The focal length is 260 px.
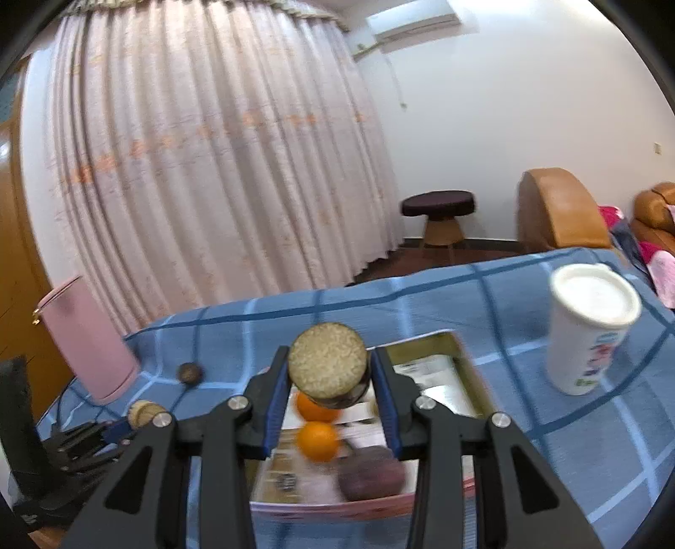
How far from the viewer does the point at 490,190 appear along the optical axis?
1850 millimetres

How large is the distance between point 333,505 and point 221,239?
49.03 inches

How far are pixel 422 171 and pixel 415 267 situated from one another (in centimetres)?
93.8

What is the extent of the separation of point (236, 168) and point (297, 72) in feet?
3.08

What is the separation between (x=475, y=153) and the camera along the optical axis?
1754mm

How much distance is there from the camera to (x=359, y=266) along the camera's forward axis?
2.04 meters

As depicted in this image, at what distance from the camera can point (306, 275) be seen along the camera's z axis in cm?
154.3

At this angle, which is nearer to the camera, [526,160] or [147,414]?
[147,414]

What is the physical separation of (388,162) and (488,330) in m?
2.35

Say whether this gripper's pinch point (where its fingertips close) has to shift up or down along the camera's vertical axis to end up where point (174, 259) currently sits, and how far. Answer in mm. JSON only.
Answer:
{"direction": "up", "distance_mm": 162}

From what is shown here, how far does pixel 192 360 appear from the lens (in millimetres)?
356

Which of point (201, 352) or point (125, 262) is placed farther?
point (125, 262)

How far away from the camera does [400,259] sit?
2264 millimetres

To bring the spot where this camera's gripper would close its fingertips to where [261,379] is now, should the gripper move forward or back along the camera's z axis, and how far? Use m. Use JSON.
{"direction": "back", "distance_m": 0.036}

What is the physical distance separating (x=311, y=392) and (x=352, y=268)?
6.252 feet

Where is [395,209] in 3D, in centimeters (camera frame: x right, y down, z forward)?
(62.7, -76.5, 234.4)

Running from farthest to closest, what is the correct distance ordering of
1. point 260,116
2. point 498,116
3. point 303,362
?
1. point 498,116
2. point 260,116
3. point 303,362

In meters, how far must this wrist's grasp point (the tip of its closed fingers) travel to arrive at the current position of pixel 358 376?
0.03

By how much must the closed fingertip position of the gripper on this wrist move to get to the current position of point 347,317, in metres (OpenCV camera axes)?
(0.020, -0.002, 0.179)

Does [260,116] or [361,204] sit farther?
[361,204]

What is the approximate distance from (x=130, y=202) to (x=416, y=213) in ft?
5.91

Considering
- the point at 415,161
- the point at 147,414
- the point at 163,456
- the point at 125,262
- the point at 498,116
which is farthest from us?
the point at 415,161

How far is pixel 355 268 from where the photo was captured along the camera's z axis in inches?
79.64

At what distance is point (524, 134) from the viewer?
1.38 meters

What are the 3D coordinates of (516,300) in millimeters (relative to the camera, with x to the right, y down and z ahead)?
(215, 13, 242)

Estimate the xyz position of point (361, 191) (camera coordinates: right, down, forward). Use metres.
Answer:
(0.256, -0.792, 1.979)

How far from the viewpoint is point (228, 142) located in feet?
3.60
